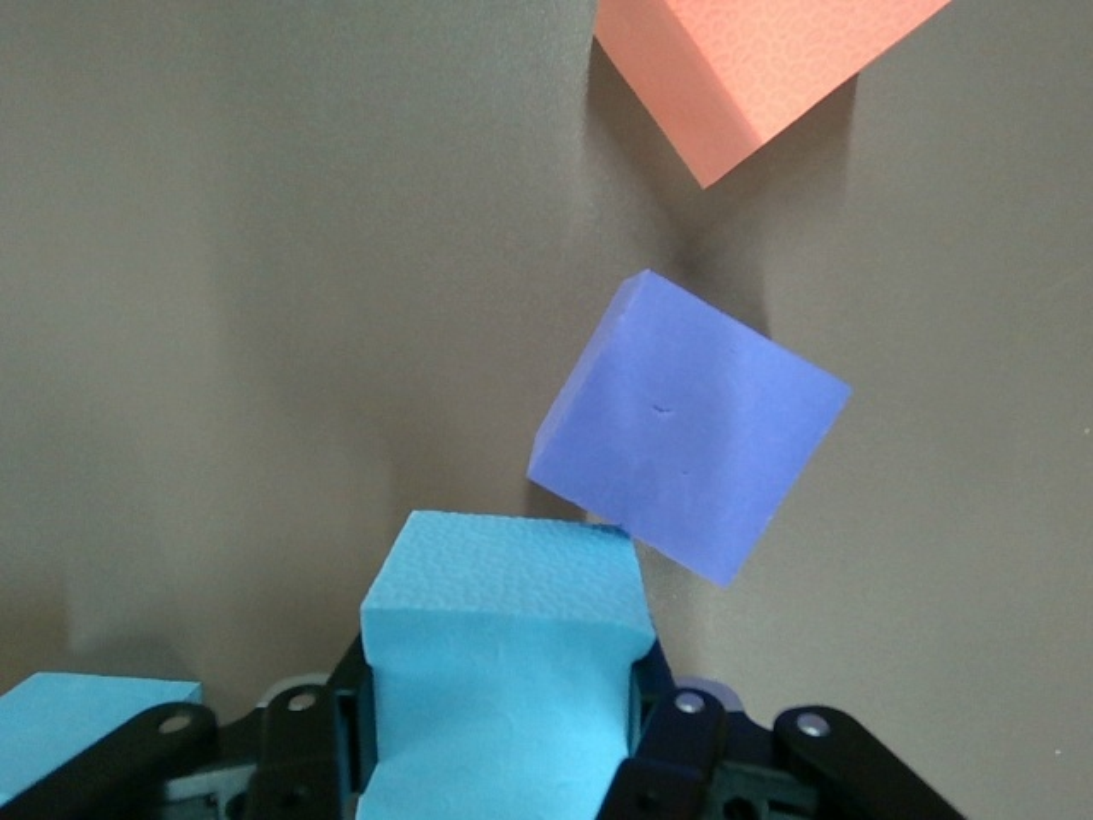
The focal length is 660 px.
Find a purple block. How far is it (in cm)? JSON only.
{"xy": [689, 439], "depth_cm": 16.6}
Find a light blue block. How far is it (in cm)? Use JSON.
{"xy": [506, 656], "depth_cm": 13.1}
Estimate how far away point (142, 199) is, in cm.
21.5
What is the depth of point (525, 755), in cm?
13.6
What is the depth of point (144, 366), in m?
0.22
